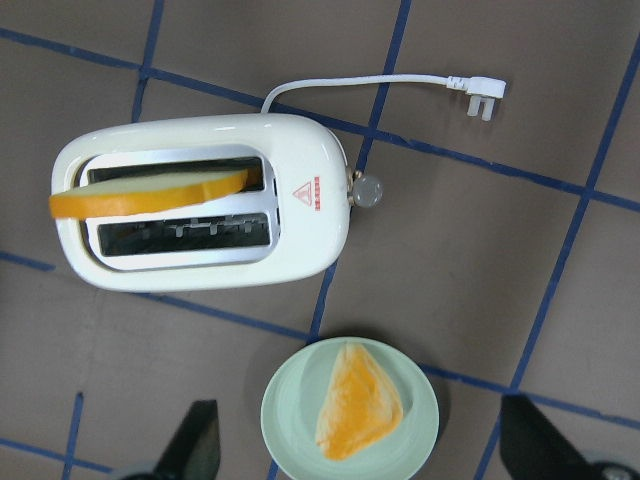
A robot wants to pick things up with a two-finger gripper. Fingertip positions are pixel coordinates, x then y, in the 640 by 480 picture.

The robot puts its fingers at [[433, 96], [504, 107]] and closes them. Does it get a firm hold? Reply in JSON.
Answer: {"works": true}

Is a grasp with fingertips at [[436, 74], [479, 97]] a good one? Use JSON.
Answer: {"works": false, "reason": "too_narrow"}

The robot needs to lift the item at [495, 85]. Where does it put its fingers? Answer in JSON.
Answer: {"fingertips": [[451, 103], [463, 66]]}

